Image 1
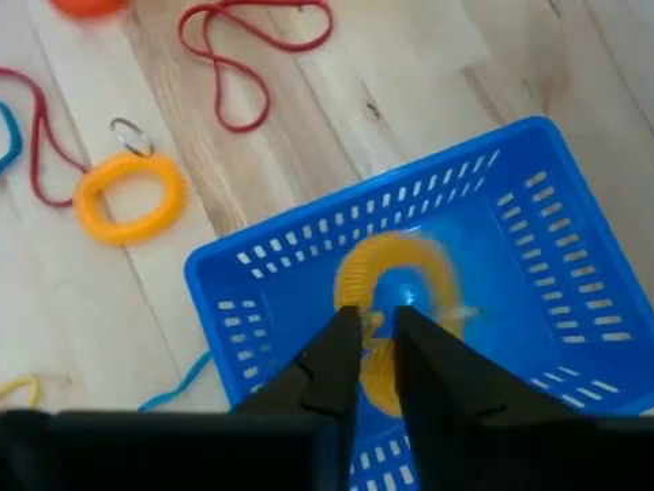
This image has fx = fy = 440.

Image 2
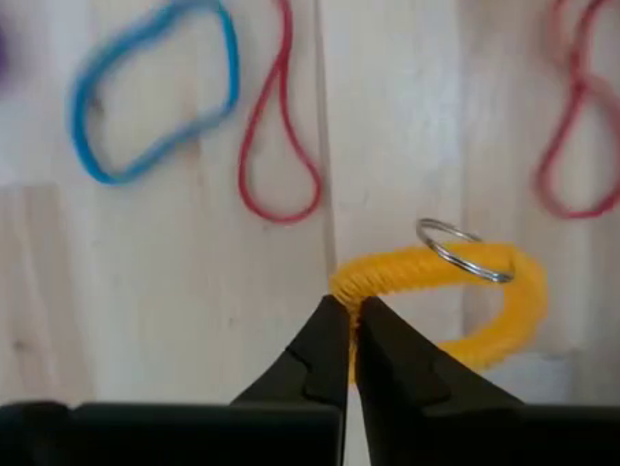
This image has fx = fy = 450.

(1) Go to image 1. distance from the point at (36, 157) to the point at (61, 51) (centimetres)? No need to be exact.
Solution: They're about 6 cm apart.
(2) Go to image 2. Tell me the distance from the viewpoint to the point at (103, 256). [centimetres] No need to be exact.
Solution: Around 16 cm.
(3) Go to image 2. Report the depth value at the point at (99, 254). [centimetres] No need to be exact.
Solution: I'd say 16 cm.
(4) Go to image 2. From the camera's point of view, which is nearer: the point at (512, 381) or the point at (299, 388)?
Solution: The closer one is the point at (299, 388).
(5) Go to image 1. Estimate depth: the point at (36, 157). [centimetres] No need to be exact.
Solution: Estimated at 23 cm.
